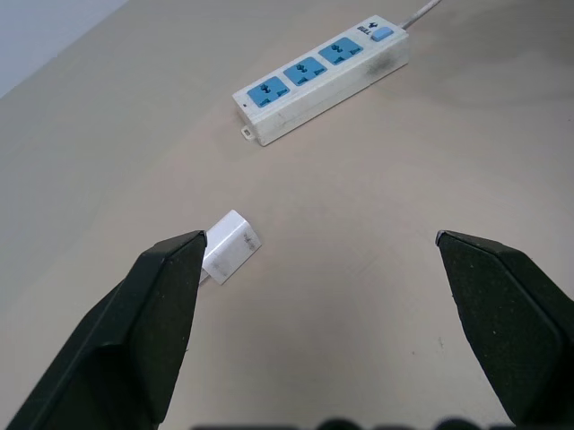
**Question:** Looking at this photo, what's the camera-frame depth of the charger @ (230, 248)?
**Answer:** Around 10.2 inches.

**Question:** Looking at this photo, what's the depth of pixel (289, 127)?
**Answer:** Around 13.0 inches.

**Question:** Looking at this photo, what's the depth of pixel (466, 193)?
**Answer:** Around 10.0 inches.

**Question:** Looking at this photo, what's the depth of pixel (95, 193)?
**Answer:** Around 14.1 inches.

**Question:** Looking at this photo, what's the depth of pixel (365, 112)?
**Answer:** Around 12.7 inches.

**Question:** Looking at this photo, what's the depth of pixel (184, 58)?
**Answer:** Around 17.7 inches.

